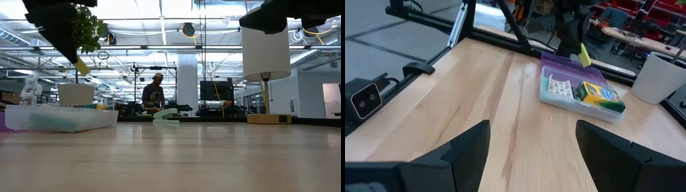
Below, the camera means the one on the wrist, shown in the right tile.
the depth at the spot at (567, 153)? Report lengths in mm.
roughly 311 millimeters
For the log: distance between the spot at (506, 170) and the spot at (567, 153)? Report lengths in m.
roughly 0.12 meters
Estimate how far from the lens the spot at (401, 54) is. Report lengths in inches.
roughly 73 inches
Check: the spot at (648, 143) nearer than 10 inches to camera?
no
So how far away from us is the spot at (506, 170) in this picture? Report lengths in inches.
roughly 10 inches
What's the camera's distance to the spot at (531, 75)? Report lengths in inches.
roughly 20 inches
